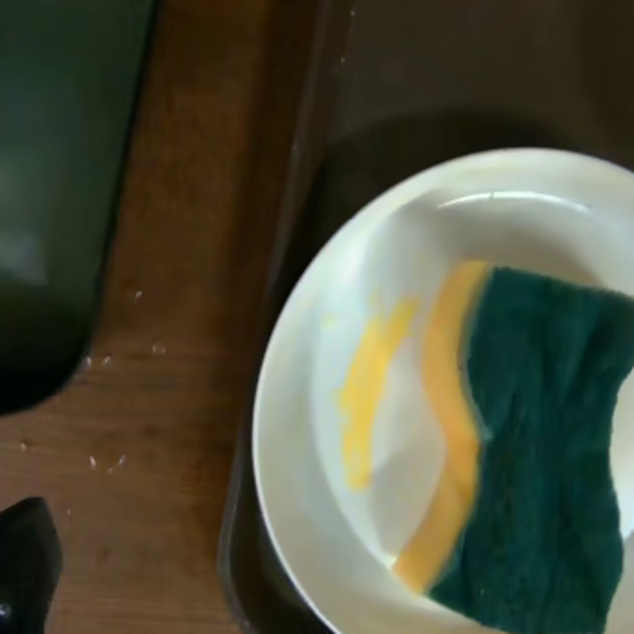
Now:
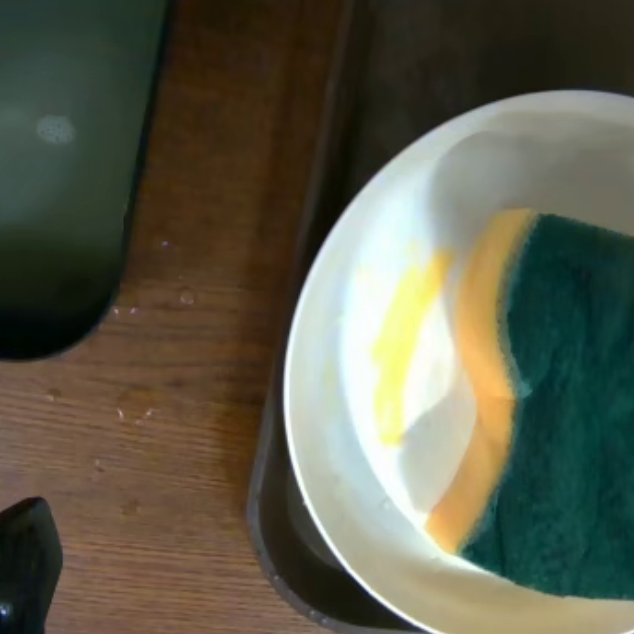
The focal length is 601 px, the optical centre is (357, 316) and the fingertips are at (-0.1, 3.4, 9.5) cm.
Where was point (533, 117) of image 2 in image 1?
[487, 174]
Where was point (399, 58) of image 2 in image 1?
[361, 121]
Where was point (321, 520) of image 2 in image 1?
[290, 564]
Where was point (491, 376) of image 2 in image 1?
[455, 420]
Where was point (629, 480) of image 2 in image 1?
[586, 520]
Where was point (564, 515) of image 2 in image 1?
[526, 556]
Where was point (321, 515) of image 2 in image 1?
[290, 558]
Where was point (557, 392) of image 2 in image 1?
[517, 436]
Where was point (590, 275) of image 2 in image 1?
[545, 323]
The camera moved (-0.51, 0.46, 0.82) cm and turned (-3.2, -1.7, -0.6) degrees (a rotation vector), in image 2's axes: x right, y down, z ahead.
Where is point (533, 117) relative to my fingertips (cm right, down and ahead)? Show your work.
Match in image 1: (487, 174)
Lens distortion: small
With the camera's turn undone = (487, 174) rotated by (3.2, 1.7, 0.6) degrees = (510, 138)
Shift in x = 510 - 533 = -23 px
Pixels from centre = 510 - 357 = 153 px
Depth = (focal length * move right - pixels from centre * move ahead) / shift = (601 * (-0.51) - 153 * 0.82) / (-23) = (-306.51 - 125.46) / (-23) = -431.97 / (-23) = 18.8 cm
Right of the camera = (x - centre x) * depth / focal length = (533 - 357) * 18.8 / 601 = 5.5 cm
Down from the camera = (y - centre y) * depth / focal length = (117 - 316) * 18.8 / 601 = -6.2 cm
From the fingertips = (right, down, depth) - fingertips = (5.5, -6.2, 18.8) - (-0.1, 3.4, 9.5) = (5.6, -9.6, 9.3) cm
Between the fingers? no
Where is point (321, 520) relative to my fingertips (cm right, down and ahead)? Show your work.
Match in image 1: (290, 564)
Lens distortion: small
With the camera's turn undone = (290, 564) rotated by (3.2, 1.7, 0.6) degrees = (307, 524)
Shift in x = 307 - 321 = -14 px
Pixels from centre = 307 - 357 = -50 px
Depth = (focal length * move right - pixels from centre * move ahead) / shift = (601 * (-0.51) - (-50) * 0.82) / (-14) = (-306.51 - (-41)) / (-14) = -265.51 / (-14) = 19.0 cm
Right of the camera = (x - centre x) * depth / focal length = (321 - 357) * 19.0 / 601 = -1.1 cm
Down from the camera = (y - centre y) * depth / focal length = (520 - 316) * 19.0 / 601 = 6.4 cm
From the fingertips = (right, down, depth) - fingertips = (-1.1, 6.4, 19.0) - (-0.1, 3.4, 9.5) = (-1.0, 3.0, 9.5) cm
Between the fingers? no
